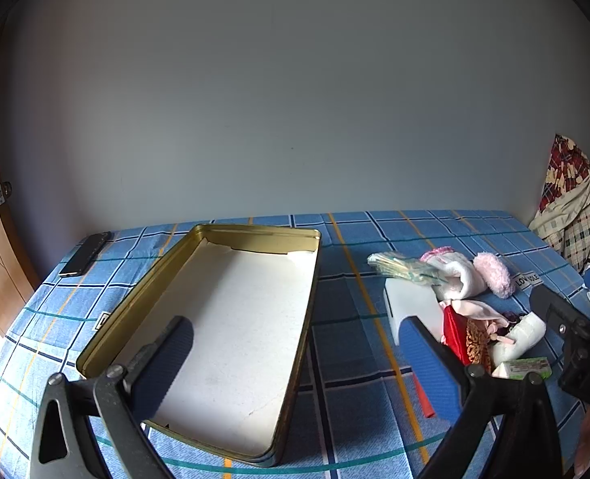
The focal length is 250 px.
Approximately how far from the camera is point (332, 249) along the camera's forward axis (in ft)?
1.262

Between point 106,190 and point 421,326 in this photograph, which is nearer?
point 421,326

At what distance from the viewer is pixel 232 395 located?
0.581 ft

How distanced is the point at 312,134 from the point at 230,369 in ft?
1.295

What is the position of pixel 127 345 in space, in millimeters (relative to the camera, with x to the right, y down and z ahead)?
(-187, 116, 210)

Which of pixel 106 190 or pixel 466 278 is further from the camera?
pixel 106 190

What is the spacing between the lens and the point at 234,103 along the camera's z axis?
382mm

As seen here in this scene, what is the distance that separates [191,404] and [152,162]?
43.2 cm

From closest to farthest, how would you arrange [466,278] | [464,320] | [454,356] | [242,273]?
[454,356] → [464,320] → [466,278] → [242,273]

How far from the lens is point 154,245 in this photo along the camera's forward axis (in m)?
0.408

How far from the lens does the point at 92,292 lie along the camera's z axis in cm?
29.4

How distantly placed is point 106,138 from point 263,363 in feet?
1.686

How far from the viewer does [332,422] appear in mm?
160

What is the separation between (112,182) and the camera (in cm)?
41.8

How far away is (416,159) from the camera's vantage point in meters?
0.457

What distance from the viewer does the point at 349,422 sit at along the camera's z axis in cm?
15.8

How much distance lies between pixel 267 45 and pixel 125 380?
47.2 centimetres

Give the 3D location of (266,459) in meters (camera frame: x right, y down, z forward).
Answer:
(-0.018, 0.134, 0.105)

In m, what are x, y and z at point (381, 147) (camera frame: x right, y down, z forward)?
(0.169, -0.182, 0.442)

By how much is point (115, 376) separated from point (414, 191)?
1.846 feet

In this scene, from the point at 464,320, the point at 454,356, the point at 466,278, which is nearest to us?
the point at 454,356

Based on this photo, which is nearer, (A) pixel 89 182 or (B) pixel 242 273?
(B) pixel 242 273

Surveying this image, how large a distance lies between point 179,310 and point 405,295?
264 mm
